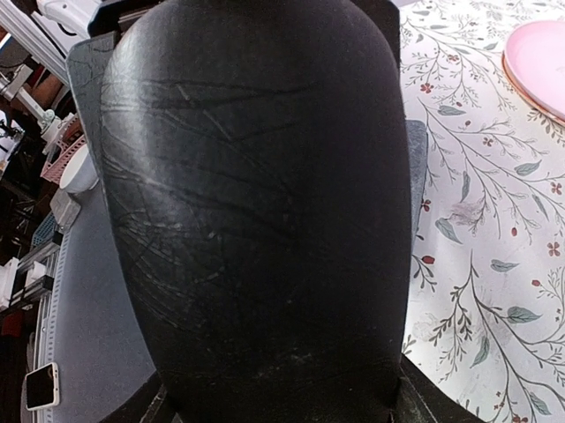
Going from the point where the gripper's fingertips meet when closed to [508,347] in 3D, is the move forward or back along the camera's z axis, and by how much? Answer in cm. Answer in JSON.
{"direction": "forward", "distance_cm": 7.7}

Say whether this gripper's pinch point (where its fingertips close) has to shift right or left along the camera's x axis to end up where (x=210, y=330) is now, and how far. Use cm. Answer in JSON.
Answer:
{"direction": "left", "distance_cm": 1.7}

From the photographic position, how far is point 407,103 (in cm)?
32.4

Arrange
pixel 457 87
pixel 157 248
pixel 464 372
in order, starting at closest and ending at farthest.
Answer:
pixel 157 248, pixel 464 372, pixel 457 87

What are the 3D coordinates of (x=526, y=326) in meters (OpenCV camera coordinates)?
(0.191, 0.092, 0.171)

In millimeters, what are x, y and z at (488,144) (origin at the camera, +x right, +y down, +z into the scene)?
(210, -66, 255)

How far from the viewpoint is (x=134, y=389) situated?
29.3 centimetres

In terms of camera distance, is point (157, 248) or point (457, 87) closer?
point (157, 248)

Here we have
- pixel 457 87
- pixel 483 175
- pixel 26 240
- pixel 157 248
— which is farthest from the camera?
pixel 26 240

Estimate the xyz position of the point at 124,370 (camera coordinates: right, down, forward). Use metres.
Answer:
(-0.207, 0.209, 0.314)

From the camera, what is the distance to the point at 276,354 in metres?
0.060

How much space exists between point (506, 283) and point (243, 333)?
236 millimetres

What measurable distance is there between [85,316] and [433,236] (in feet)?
1.665

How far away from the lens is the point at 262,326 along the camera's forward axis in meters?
0.059

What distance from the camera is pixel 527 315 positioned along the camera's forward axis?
0.571ft

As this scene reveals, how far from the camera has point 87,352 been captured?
1.180 ft

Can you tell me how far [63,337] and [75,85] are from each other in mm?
547

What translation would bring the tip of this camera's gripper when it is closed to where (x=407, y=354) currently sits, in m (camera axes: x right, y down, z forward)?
(0.097, 0.064, 0.114)

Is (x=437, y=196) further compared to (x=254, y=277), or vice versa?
(x=437, y=196)

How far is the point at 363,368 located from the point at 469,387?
0.189m

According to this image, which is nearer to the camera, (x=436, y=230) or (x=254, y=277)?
(x=254, y=277)

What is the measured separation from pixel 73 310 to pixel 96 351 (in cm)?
12.1

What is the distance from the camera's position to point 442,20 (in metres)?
0.372

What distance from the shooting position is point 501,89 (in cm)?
27.4

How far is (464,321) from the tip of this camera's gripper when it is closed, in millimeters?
180

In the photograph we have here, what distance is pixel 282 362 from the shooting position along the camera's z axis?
61mm

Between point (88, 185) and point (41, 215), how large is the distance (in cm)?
297.6
